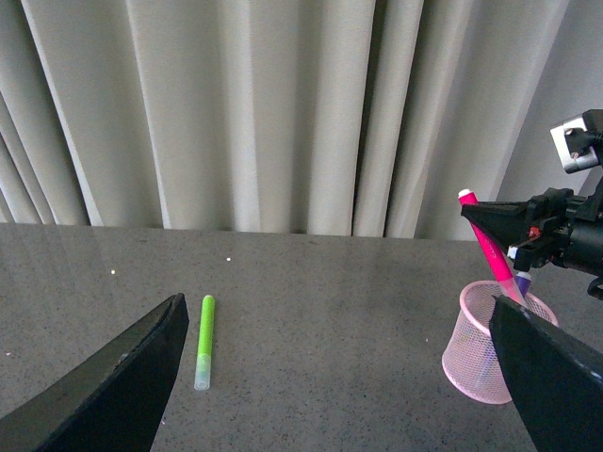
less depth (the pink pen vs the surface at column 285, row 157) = The pink pen.
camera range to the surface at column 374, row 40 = 20 inches.
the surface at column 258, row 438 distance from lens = 14 inches.
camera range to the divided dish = Not in this picture.
